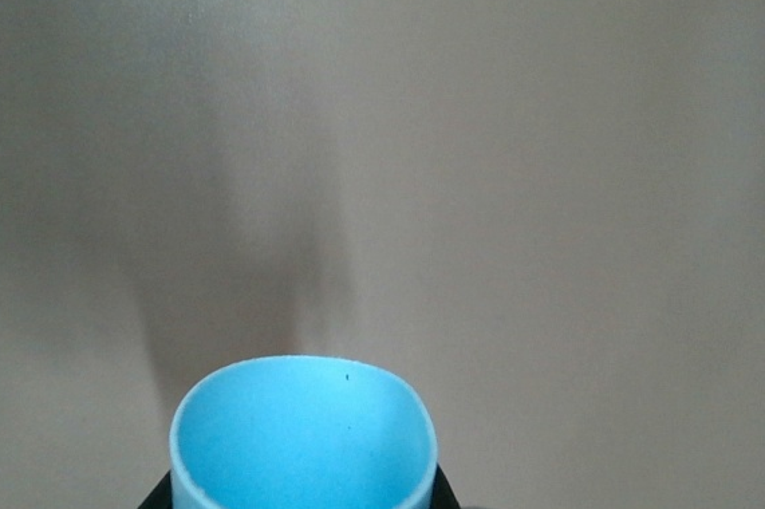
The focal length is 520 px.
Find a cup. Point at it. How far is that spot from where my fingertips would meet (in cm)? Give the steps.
Where the fingertips would meet: at (305, 476), depth: about 16.4 cm
Cup: at (304, 456), depth: about 17.0 cm
Forward = object depth - fingertip depth = 17.0 - 16.4 = 0.6 cm
Right of the fingertips: about -0.1 cm
Down from the fingertips: about -0.4 cm
Distance = sqrt(forward^2 + right^2 + down^2) = sqrt(0.6^2 + (-0.1)^2 + (-0.4)^2) = 0.7 cm
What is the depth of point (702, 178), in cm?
27.0
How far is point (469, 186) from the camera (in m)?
0.240
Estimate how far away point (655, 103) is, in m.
0.257
